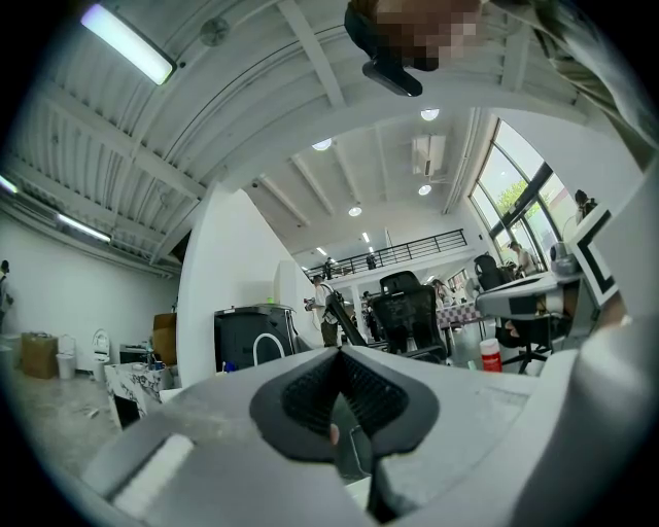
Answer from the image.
In this image, the depth of the spot at <273, 159> is roughly 124 cm.
The straight-line distance between the spot at <273, 159> and the spot at <443, 145> is 510 cm.
Measured in 3D, the distance from the spot at <447, 334> to the spot at <441, 218> is 643 cm.
The front-to-back separation from the spot at <216, 269> back to the spot at <443, 145> is 208 cm.
